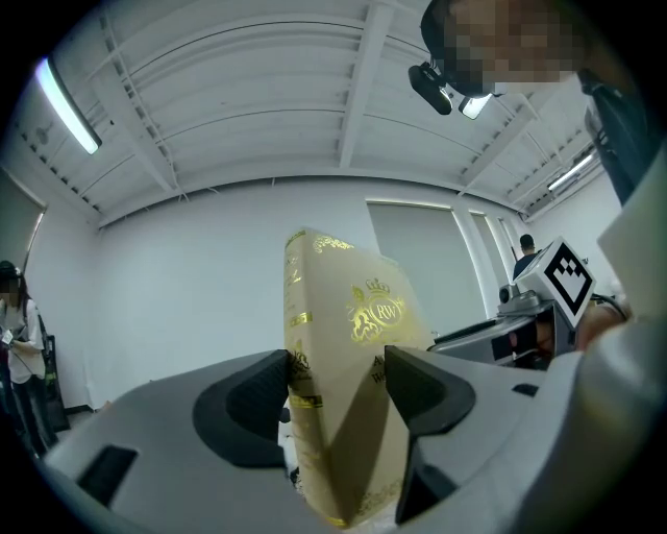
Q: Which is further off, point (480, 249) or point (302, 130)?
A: point (480, 249)
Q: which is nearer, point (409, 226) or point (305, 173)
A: point (305, 173)
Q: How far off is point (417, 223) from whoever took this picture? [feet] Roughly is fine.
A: 6
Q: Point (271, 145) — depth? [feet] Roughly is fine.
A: 4
